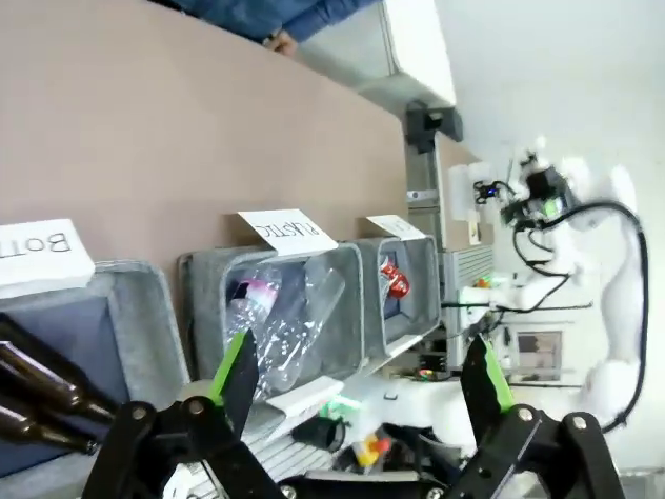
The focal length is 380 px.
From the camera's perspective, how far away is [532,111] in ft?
9.580

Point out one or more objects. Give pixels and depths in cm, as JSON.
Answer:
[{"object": "red can", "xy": [393, 278], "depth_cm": 84.4}]

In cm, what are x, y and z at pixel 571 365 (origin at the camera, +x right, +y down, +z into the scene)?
(202.5, 97.7, 268.4)

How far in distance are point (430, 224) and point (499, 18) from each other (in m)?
1.810

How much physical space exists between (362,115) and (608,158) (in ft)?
9.354

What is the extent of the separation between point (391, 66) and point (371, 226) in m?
0.855

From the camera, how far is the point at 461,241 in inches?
82.14

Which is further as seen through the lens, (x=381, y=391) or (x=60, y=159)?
(x=381, y=391)

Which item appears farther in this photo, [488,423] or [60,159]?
[60,159]

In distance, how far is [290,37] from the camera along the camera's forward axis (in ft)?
2.253

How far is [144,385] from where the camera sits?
0.381m

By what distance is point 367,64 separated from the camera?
1.433m

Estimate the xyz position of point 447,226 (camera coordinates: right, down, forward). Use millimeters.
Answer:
(597, -118, 1919)

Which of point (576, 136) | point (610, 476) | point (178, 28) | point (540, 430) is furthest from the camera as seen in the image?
point (576, 136)

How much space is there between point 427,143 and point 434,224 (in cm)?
153.1

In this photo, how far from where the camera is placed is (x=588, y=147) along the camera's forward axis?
8.707 ft

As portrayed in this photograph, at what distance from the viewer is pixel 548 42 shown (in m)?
2.387

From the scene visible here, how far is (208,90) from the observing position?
50.8 centimetres
